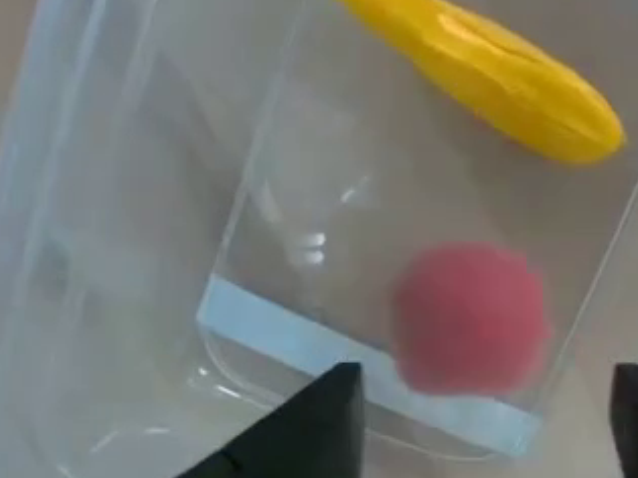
- the point at column 387, row 120 depth from viewpoint: 145 millimeters
- the point at column 323, row 25 z distance from camera: 145 millimeters
- the point at column 82, row 221 z-depth: 160 millimeters
- 3D distance between the point at column 566, row 167 and the point at column 82, row 221: 109 millimeters
- distance from the point at column 387, row 120 to the point at column 304, row 223: 29 millimeters
